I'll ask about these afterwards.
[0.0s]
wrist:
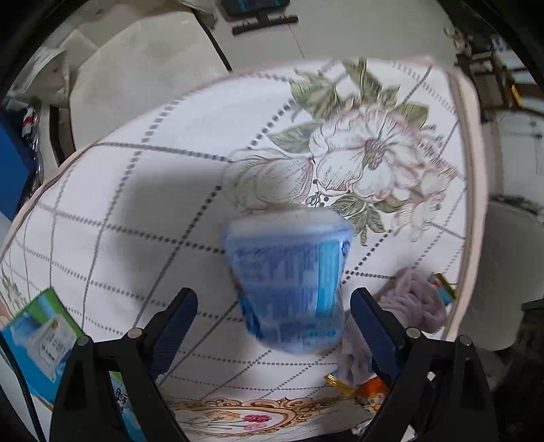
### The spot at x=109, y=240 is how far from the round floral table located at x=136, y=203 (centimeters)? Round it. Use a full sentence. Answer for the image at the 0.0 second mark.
The segment joining the round floral table located at x=136, y=203 and the spot at x=109, y=240 has a length of 3 centimeters.

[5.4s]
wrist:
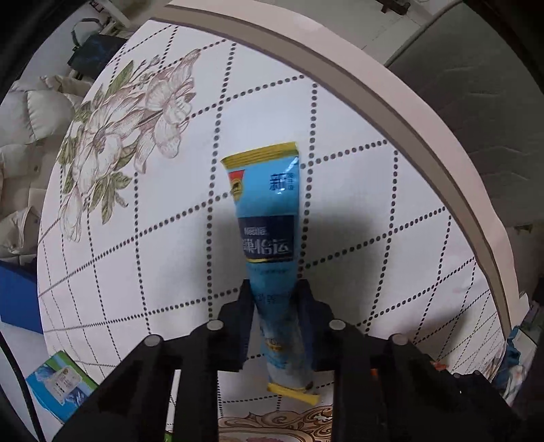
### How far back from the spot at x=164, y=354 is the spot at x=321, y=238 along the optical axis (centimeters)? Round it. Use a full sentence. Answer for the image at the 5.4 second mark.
Depth-wise, the spot at x=321, y=238 exceeds the spot at x=164, y=354 by 4 centimeters.

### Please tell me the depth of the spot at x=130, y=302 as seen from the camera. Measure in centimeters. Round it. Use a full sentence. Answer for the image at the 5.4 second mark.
The range from the camera to the spot at x=130, y=302 is 11 centimeters.

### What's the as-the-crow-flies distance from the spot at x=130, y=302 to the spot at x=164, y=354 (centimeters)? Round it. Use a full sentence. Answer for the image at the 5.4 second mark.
The distance of the spot at x=130, y=302 from the spot at x=164, y=354 is about 7 centimeters.

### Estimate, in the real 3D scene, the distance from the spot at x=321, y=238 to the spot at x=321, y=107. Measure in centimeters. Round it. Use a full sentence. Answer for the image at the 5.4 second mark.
The real-world distance between the spot at x=321, y=238 and the spot at x=321, y=107 is approximately 7 centimeters.

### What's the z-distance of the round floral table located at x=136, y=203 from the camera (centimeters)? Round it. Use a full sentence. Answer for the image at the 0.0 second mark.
The round floral table located at x=136, y=203 has a depth from the camera of 10 centimeters.

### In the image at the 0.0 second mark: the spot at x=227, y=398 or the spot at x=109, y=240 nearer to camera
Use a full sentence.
Comparing the spot at x=227, y=398 and the spot at x=109, y=240, the smaller distance from the camera belongs to the spot at x=109, y=240.

